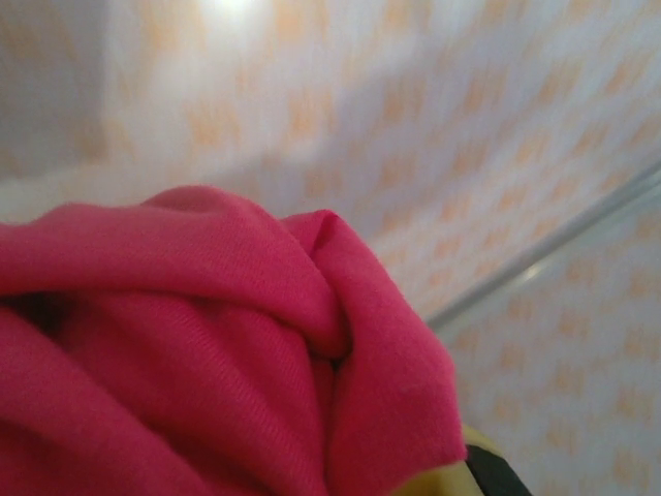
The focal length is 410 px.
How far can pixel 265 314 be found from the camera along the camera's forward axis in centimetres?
9.1

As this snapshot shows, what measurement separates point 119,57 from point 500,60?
13.66 inches

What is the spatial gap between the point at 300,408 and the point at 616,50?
54.0 centimetres

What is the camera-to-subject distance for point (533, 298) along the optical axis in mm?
745

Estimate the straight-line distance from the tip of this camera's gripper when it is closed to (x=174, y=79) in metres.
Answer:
0.312

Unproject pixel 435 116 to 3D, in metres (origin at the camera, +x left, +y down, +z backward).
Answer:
(-0.118, -0.142, -0.434)

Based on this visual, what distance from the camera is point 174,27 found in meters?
0.295

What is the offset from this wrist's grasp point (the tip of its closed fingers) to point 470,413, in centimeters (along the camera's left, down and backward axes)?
(-27.5, 27.9, -67.5)

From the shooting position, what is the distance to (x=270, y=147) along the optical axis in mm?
403

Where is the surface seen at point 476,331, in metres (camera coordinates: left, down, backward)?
(-0.300, 0.163, -0.802)

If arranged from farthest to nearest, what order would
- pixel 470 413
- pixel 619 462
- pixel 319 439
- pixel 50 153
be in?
1. pixel 470 413
2. pixel 619 462
3. pixel 50 153
4. pixel 319 439

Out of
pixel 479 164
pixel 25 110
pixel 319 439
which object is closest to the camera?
pixel 319 439

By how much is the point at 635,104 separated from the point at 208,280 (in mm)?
634

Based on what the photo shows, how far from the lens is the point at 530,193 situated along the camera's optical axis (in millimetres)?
605

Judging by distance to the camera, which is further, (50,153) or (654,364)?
(654,364)

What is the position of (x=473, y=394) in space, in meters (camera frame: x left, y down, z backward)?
(-0.284, 0.278, -0.774)

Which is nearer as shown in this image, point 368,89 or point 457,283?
point 368,89

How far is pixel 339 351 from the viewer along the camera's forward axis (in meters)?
0.096

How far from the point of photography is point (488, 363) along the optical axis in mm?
771

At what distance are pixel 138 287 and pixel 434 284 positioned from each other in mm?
705

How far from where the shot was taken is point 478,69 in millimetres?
404

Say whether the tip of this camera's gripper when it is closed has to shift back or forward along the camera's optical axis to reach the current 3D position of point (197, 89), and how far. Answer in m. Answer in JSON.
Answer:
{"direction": "forward", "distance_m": 0.243}

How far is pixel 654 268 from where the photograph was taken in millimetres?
638

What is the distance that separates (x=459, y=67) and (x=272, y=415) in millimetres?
408

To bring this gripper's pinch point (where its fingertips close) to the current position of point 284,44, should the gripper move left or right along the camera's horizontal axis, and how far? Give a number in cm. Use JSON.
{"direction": "left", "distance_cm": 3.4}

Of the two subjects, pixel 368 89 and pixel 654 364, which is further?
pixel 654 364

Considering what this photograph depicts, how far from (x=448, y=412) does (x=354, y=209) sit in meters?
0.451
